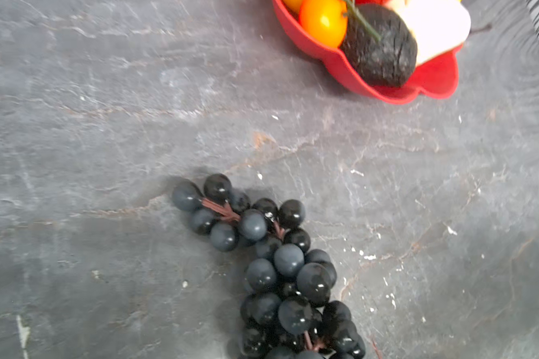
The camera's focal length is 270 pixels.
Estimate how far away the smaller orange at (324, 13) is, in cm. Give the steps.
Actual size ≈ 3.7 cm
Edge pixels: (302, 2), (346, 24)
Size in pixels = √((346 − 302)² + (24 − 2)²) = 49 px
Depth = focal length × actual size / size in pixels = 270 × 3.7 / 49 = 20.4 cm
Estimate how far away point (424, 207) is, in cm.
28.7
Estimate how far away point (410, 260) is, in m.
0.26
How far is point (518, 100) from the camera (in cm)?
43.5
